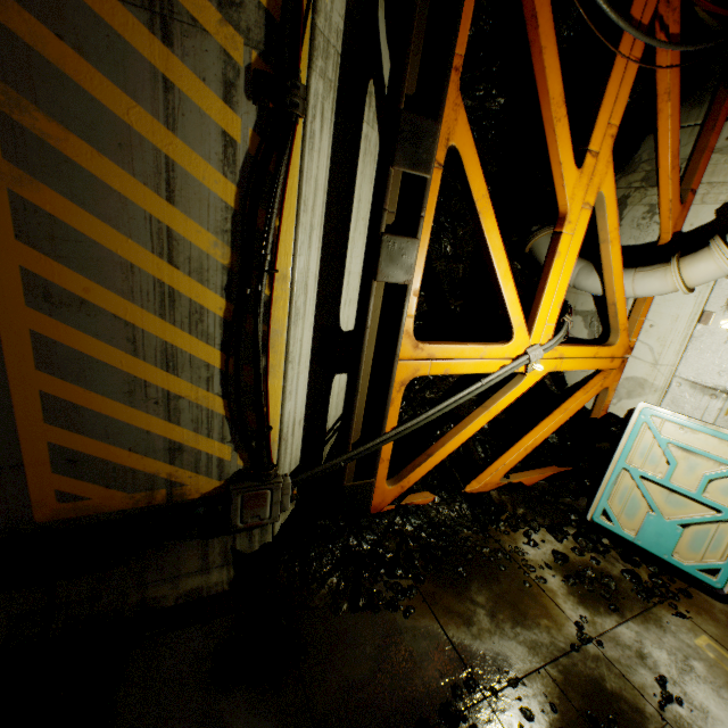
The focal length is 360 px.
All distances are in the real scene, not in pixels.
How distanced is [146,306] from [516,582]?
5080 millimetres

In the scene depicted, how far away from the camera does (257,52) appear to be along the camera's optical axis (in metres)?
2.69

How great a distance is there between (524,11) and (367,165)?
6.62ft

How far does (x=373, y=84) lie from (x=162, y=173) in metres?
2.57

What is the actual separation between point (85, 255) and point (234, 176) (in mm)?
1255

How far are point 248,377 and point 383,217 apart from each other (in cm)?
202

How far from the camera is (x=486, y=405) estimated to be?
5297 mm

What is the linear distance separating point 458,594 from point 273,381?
3.26 m

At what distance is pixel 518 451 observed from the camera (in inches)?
233

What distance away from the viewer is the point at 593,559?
502 cm

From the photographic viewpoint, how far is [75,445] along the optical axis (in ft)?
10.2

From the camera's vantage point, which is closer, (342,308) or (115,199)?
(115,199)

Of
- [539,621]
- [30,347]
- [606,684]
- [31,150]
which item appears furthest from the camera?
[539,621]

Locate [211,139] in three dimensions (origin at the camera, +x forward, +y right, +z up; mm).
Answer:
(2756, -1158, 1701)

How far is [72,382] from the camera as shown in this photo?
2.94 metres

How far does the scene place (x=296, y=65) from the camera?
274cm

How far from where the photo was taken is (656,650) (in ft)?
12.9

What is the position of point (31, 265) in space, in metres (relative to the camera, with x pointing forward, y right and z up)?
(2.59, -2.36, 0.70)

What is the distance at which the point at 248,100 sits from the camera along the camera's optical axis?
2768 mm

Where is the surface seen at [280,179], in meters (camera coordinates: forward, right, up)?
(2.97, -0.68, 1.51)

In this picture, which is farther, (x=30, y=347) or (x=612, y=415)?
(x=612, y=415)

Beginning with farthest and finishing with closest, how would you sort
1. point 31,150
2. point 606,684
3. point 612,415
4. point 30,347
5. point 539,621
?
1. point 612,415
2. point 539,621
3. point 606,684
4. point 30,347
5. point 31,150

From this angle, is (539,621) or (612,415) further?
(612,415)
